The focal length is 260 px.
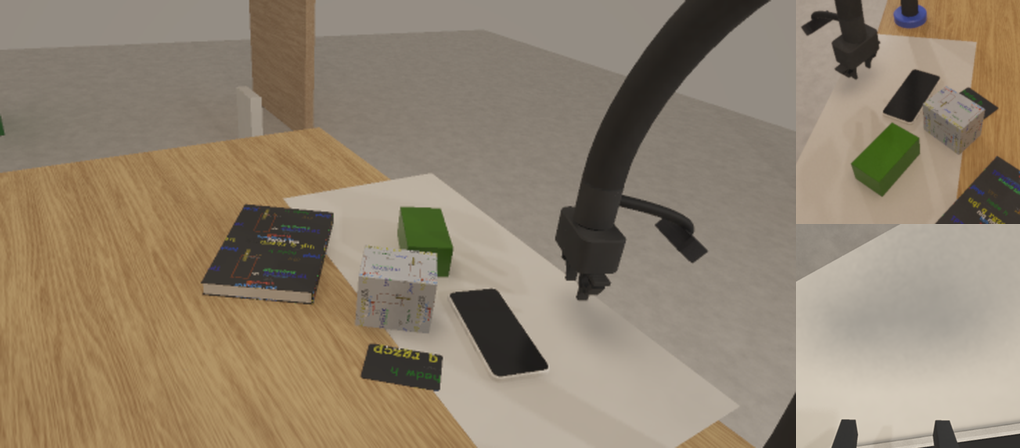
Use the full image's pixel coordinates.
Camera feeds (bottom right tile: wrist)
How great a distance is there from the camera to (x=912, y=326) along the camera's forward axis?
5.38 inches

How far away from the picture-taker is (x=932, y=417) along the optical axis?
18.3 cm

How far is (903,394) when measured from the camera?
16.7 cm

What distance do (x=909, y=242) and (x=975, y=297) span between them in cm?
4.3

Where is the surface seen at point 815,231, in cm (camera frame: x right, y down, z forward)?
(-29.4, -33.2, 79.7)

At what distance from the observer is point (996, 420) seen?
0.190m

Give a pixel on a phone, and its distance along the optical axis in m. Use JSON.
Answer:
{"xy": [977, 443], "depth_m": 0.190}

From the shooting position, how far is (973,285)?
0.412ft

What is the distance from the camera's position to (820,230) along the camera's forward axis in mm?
796

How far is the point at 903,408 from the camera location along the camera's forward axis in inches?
6.91

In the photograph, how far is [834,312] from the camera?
12.8cm

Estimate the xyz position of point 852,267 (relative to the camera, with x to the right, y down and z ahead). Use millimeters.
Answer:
(-25, -31, 116)
